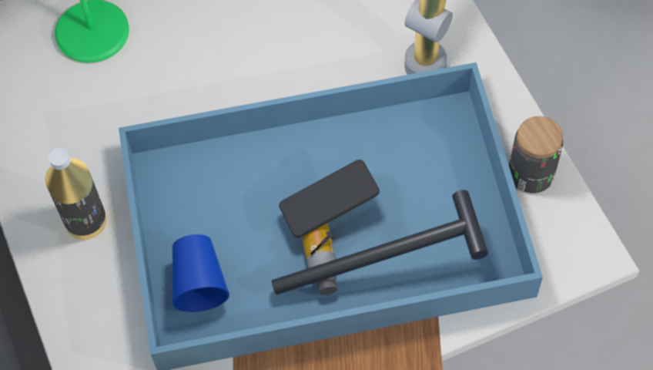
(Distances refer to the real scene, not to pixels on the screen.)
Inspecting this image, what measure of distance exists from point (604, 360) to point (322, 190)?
116.8cm

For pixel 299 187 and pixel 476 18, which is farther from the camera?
pixel 476 18

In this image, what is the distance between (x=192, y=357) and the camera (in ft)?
6.322

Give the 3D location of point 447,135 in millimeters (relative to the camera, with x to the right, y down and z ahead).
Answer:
(203, -83, 2134)

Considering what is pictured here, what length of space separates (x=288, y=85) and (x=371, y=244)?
33.7cm

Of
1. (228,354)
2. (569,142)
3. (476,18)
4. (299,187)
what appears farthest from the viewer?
(569,142)

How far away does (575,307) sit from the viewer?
9.776 feet

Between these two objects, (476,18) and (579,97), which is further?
(579,97)

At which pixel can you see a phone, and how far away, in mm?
(329, 198), 2013 mm

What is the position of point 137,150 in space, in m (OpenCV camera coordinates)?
(-0.316, -0.057, 2.128)

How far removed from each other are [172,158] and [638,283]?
4.446 feet

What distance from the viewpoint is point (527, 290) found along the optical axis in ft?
6.439

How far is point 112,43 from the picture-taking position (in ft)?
7.293

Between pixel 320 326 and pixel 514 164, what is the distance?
16.18 inches

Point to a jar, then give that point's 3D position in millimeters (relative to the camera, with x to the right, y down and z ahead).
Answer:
[536,154], at (325, -47, 1970)

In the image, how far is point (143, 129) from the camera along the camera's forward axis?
2.074 metres

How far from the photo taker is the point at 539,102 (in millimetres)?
3250

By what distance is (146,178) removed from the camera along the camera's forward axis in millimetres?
2110

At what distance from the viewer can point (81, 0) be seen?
7.084ft
